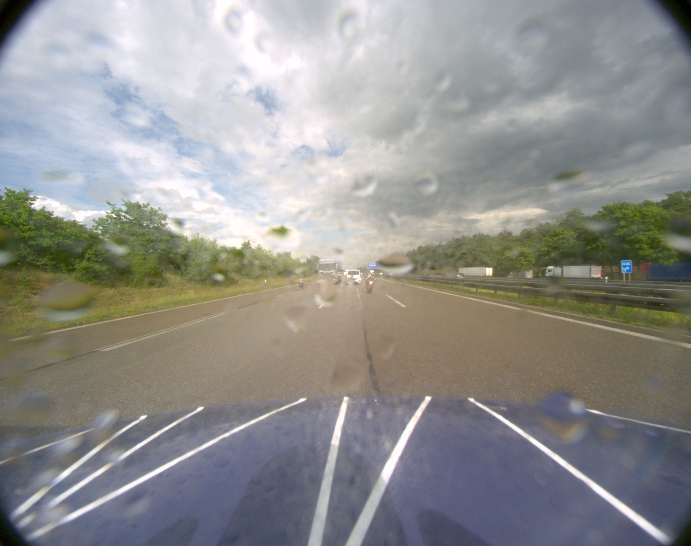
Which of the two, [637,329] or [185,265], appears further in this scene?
[185,265]

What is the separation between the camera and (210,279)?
2721 cm

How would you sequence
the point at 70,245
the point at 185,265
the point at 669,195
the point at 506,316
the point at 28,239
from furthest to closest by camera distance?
the point at 669,195, the point at 185,265, the point at 70,245, the point at 28,239, the point at 506,316

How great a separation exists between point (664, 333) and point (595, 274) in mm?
63668

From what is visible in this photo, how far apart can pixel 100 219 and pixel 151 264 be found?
7.39m

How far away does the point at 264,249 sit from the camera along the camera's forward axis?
5152cm

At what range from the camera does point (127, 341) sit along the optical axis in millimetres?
6483

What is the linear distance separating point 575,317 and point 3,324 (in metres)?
21.7

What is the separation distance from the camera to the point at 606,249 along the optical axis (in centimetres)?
3228

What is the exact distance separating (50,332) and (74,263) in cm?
1133

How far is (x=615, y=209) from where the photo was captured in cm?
3143

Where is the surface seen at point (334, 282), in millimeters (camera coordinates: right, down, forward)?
(-1763, 906, 34086)

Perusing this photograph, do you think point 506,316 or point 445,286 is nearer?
point 506,316

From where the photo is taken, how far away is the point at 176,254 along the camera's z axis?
2523 cm

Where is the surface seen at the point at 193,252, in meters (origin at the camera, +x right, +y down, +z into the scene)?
(-16.22, -2.49, 25.70)

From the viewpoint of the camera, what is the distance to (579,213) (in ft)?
258

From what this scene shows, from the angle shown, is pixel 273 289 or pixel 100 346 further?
pixel 273 289

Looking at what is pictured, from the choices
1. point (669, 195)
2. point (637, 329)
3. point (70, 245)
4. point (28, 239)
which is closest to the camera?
point (637, 329)

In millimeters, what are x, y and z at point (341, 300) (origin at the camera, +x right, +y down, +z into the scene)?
(-321, 1493, 14370)

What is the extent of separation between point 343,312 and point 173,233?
2379cm

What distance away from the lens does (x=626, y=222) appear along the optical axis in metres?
31.0

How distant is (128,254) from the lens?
20.8m

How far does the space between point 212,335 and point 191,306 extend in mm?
8049
